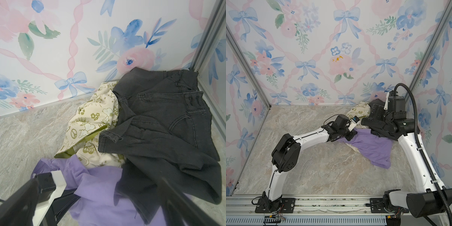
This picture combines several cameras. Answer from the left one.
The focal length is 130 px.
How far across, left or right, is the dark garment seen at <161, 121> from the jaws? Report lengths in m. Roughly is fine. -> From here, 0.19 m to the right.
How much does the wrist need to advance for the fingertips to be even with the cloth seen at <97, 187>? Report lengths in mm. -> Estimated 114 mm.
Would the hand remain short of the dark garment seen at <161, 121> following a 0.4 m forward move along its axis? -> no
